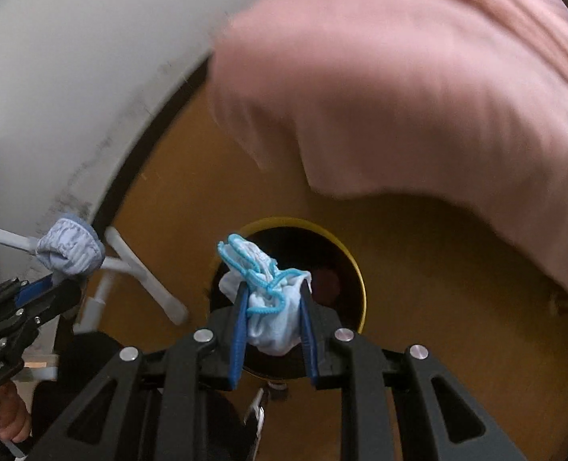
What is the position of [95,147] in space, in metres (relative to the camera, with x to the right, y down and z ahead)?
(-0.684, -0.308, 0.664)

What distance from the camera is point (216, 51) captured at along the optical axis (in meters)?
0.286

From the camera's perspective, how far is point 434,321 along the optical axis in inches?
17.43

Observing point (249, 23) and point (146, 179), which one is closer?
point (249, 23)

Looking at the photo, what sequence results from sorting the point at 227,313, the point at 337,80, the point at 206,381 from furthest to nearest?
1. the point at 337,80
2. the point at 227,313
3. the point at 206,381

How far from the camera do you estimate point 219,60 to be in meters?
0.282

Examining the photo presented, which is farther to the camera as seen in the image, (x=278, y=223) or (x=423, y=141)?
(x=278, y=223)

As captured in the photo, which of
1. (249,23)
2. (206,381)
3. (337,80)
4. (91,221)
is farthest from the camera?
(91,221)

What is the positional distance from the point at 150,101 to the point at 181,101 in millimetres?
142

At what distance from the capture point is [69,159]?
0.588m

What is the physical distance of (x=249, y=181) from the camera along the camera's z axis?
0.685 m

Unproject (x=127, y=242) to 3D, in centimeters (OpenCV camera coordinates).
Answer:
(-58.3, 4.5, 78.2)

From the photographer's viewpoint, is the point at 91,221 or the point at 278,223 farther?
the point at 91,221

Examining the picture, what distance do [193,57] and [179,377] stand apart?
112.5 centimetres

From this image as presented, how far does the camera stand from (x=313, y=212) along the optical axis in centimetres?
59.8

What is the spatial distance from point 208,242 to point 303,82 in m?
0.546

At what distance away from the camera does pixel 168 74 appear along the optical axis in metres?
0.758

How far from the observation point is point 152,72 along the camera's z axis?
0.695 meters

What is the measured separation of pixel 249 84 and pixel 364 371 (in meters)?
0.305

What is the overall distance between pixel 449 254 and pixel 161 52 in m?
1.134

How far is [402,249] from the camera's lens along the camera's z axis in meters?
0.504

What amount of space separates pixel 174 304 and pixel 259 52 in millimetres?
656

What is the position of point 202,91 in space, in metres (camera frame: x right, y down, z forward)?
(-0.337, -0.591, 0.879)
